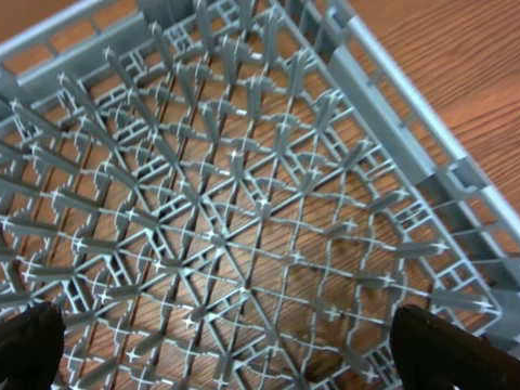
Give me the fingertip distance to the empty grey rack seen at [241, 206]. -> 294 millimetres, roughly.
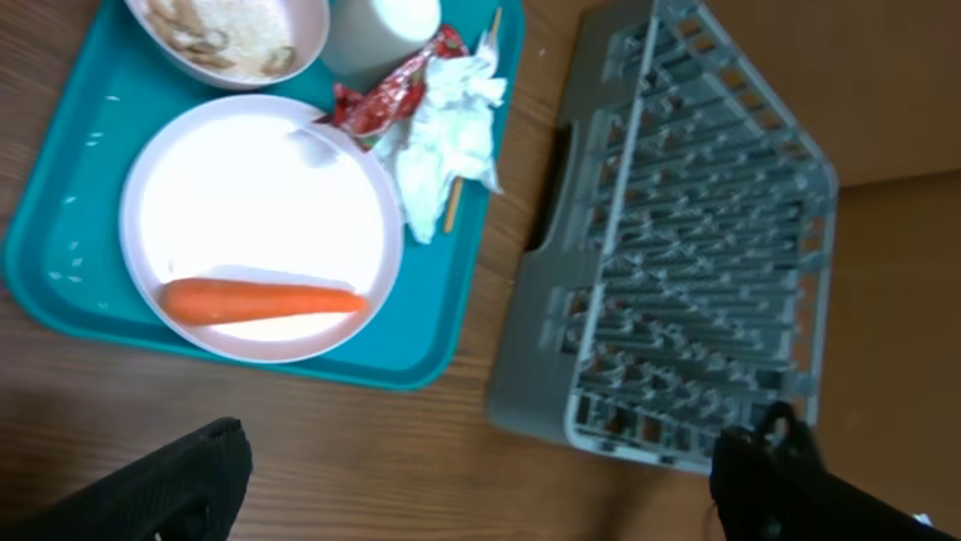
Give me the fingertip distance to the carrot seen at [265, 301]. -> 270 millimetres, roughly.
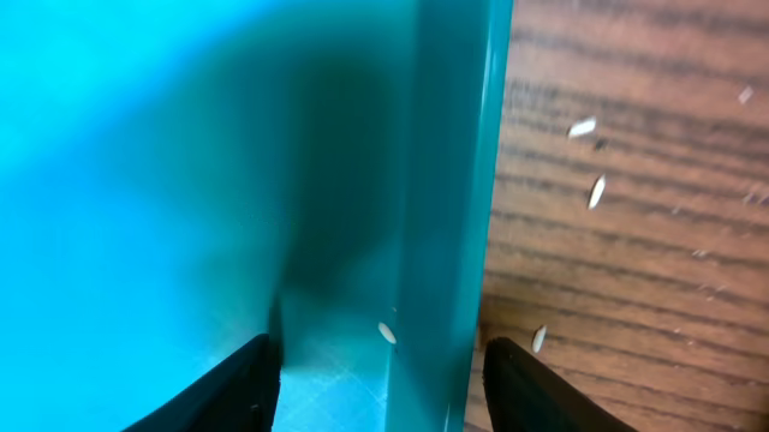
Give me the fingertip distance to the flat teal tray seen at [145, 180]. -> 72 millimetres, roughly.
